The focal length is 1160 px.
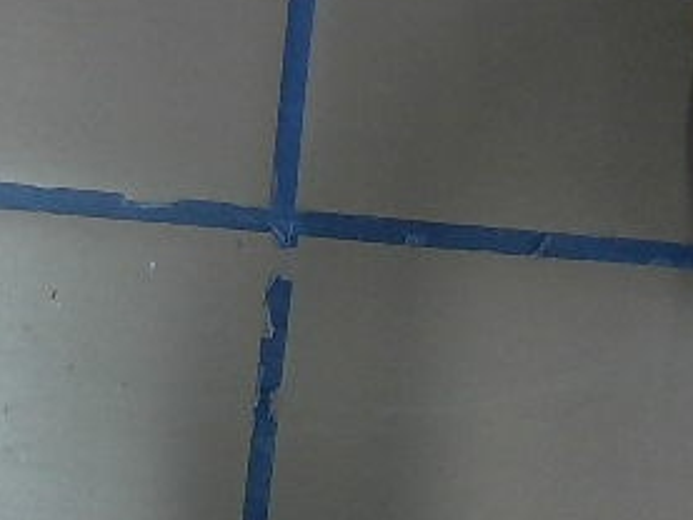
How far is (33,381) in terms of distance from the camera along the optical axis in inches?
17.33

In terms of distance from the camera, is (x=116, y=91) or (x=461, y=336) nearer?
(x=116, y=91)

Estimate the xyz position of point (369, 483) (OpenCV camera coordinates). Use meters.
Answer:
(0.009, 0.090, 0.468)

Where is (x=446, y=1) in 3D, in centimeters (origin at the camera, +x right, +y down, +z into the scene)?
(3.8, -9.9, 45.7)

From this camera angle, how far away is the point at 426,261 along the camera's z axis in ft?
1.525

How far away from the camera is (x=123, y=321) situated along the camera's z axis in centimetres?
44.5

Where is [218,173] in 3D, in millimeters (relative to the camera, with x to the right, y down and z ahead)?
(-49, -33, 447)

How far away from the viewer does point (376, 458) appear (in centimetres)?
46.8

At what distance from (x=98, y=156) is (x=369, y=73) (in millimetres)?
109

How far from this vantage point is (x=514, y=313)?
18.62 inches

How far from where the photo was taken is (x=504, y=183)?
46.8 cm

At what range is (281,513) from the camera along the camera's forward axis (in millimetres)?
462

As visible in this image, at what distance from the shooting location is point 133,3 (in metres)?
0.436

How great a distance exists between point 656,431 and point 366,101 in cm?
17.9

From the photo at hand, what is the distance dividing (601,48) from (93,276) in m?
0.216

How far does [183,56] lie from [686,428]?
9.92 inches

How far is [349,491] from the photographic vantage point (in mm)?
467

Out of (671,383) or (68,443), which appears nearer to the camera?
(68,443)

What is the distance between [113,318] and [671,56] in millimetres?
240

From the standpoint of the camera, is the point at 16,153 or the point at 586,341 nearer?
the point at 16,153

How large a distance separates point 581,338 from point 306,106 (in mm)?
145
